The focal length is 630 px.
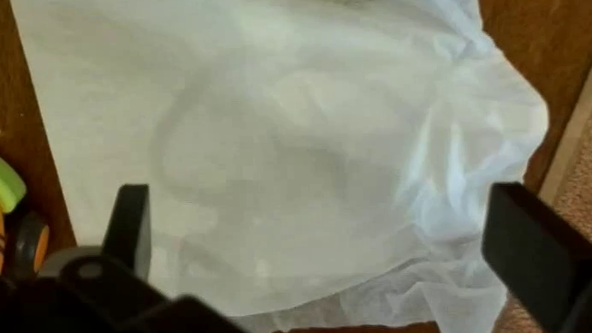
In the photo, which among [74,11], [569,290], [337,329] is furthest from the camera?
[337,329]

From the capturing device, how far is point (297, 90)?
0.820 ft

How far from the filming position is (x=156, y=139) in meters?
0.257

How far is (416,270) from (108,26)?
0.162 meters

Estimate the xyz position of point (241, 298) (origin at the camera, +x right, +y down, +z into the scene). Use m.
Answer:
(-0.024, 0.056, 0.273)

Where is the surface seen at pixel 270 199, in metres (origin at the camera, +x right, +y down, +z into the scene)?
(-0.011, 0.014, 0.266)

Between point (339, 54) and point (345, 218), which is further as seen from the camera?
point (345, 218)

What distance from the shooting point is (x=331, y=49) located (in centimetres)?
24.5

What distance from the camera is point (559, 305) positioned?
0.461ft

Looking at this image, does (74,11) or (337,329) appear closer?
(74,11)

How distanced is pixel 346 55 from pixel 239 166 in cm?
6.3

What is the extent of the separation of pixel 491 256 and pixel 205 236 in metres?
0.130

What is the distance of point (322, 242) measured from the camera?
270mm

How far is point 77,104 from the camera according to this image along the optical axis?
25.1cm

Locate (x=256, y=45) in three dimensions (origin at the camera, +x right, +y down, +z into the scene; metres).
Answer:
(-0.016, -0.047, 0.243)

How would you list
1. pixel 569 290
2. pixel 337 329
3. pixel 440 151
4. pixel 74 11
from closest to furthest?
pixel 569 290 < pixel 74 11 < pixel 440 151 < pixel 337 329

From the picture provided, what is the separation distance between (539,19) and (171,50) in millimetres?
145

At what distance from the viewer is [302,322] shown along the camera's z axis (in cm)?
28.7

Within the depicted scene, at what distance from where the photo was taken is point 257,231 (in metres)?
0.268

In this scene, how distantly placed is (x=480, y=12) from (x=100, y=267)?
0.196 metres

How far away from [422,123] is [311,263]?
7.4 cm

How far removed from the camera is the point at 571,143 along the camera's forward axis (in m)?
0.278
